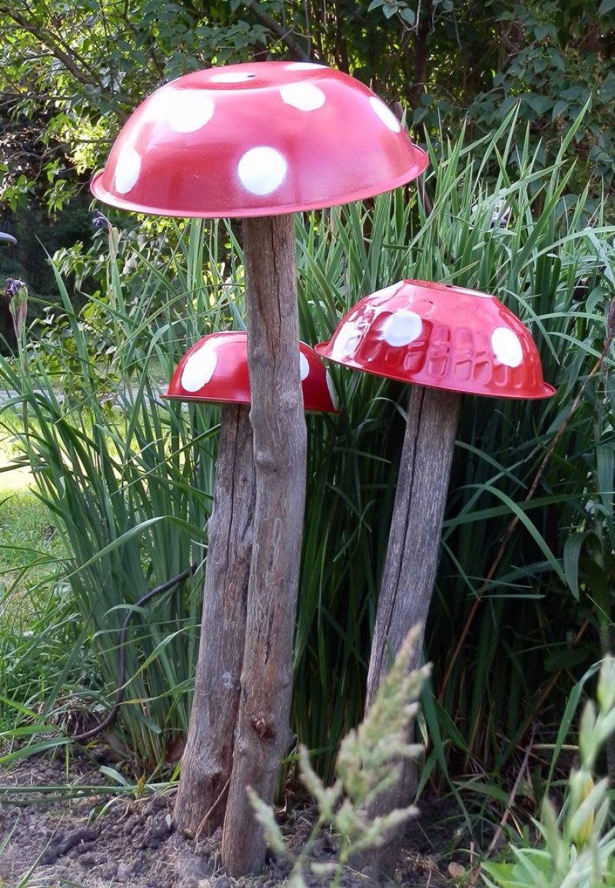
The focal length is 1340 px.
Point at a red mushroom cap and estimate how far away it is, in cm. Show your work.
Position in the image: (257, 144)
Endpoints: (110, 157), (403, 133)
Span in the image = sqrt((403 - 110)**2 + (157 - 133)**2) = 294 px
Actual span ~ 30.6 cm
Depth = focal length * actual span / span in the image = 1340 * 30.6 / 294 = 139.5 cm
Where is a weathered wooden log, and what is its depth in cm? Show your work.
Position in the image: (412, 570)
Endpoints: (377, 872), (433, 389)
Span in the image = sqrt((433 - 377)**2 + (872 - 389)**2) = 486 px
Actual span ~ 60.2 cm
Depth = focal length * actual span / span in the image = 1340 * 60.2 / 486 = 166.0 cm
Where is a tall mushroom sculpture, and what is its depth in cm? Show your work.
Position in the image: (259, 179)
Endpoints: (259, 68), (259, 863)
Span in the image = 863 - 68 = 795 px
Actual span ~ 85.6 cm
Depth = focal length * actual span / span in the image = 1340 * 85.6 / 795 = 144.3 cm
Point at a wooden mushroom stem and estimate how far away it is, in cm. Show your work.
Position in the image: (270, 530)
Endpoints: (257, 868), (280, 219)
Span in the image = sqrt((280 - 257)**2 + (868 - 219)**2) = 649 px
Actual span ~ 77.1 cm
Depth = focal length * actual span / span in the image = 1340 * 77.1 / 649 = 159.2 cm
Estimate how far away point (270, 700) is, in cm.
164.7
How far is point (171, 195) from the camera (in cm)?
137.8
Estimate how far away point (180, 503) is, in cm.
199.3
